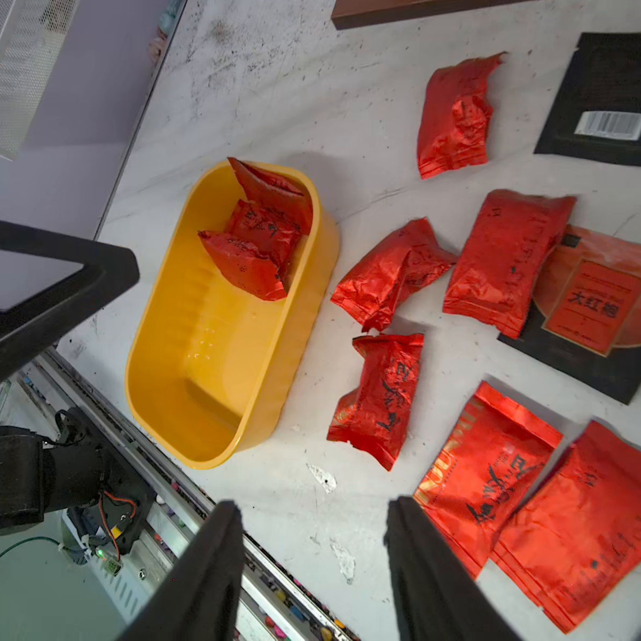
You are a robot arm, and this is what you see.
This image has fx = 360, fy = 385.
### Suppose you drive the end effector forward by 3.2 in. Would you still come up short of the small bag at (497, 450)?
Yes.

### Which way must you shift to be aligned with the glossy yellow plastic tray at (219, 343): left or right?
The answer is left.

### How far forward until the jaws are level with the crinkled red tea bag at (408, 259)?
7.6 in forward.

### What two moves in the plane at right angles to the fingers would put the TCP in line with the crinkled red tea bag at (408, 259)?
I'd say 2.8 in right and 0.1 in up.

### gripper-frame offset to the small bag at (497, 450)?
Go 4.7 in right, 3.5 in down and 4.3 in forward.

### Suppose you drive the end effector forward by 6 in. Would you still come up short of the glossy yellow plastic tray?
Yes.

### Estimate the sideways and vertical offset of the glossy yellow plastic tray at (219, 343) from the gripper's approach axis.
Go 4.0 in left and 4.4 in down.

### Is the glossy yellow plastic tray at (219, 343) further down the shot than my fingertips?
No.

